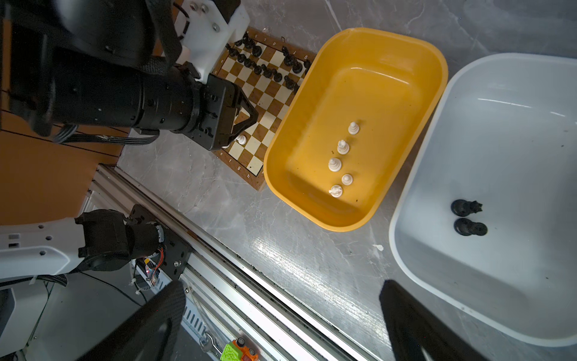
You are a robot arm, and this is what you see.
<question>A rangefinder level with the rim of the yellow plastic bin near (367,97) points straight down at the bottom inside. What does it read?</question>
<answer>6 centimeters</answer>
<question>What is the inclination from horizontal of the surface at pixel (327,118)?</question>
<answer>1 degree</answer>
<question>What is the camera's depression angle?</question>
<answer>68 degrees</answer>
